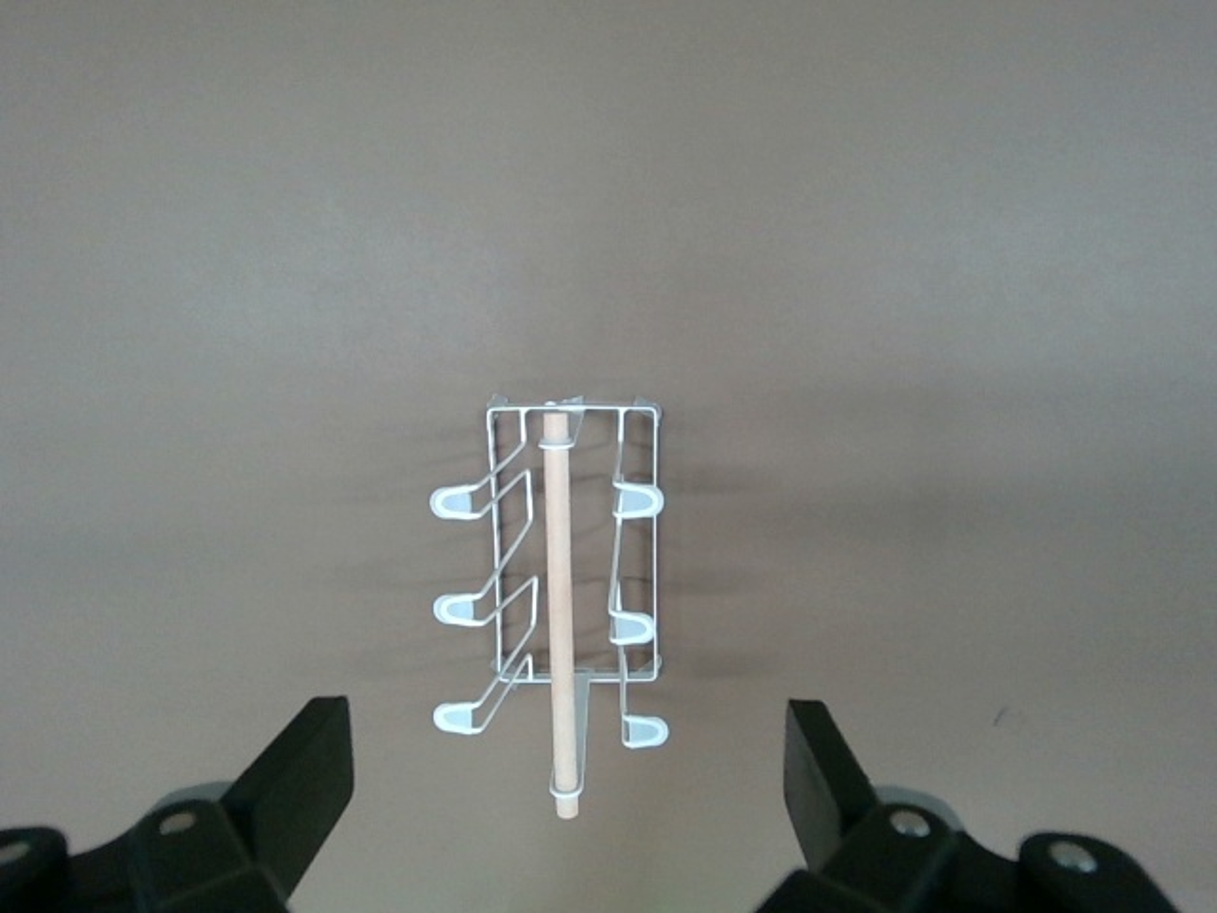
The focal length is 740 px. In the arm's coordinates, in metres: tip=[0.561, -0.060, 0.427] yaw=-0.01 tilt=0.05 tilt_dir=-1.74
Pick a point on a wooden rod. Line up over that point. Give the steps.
Wooden rod: pixel (560, 590)
Spot straight below the gripper: (606, 469)
Error right in the picture ≈ -0.024 m
Error up in the picture ≈ -0.044 m
Picture right, in the arm's axes = (cos(yaw), sin(yaw)) = (cos(-0.01), sin(-0.01)) = (1.000, -0.010)
Picture up, in the arm's axes = (-sin(yaw), cos(yaw)) = (0.010, 1.000)
Move = error right * picture right + error up * picture up = -0.024 * (1.000, -0.010) + (-0.044) * (0.010, 1.000) = (-0.024, -0.044) m
Target = tip + move = (0.561, -0.060) + (-0.024, -0.044) = (0.537, -0.104) m
Distance to move = sqrt((-0.024)^2 + (-0.044)^2) = 0.050 m
Lined up before moving (within 0.02 m)? 0.050 >= 0.02, so no
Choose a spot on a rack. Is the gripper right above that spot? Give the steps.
Rack: pixel (525, 432)
Spot straight below the gripper: (606, 469)
Error right in the picture ≈ -0.063 m
Error up in the picture ≈ 0.030 m
Picture right, in the arm's axes = (cos(yaw), sin(yaw)) = (cos(-0.01), sin(-0.01)) = (1.000, -0.010)
Picture up, in the arm's axes = (-sin(yaw), cos(yaw)) = (0.010, 1.000)
Move = error right * picture right + error up * picture up = -0.063 * (1.000, -0.010) + 0.030 * (0.010, 1.000) = (-0.063, 0.031) m
Target = tip + move = (0.561, -0.060) + (-0.063, 0.031) = (0.498, -0.029) m
Distance to move = sqrt((-0.063)^2 + 0.031^2) = 0.070 m
Lined up (within 0.02 m)? 0.070 >= 0.02, so no
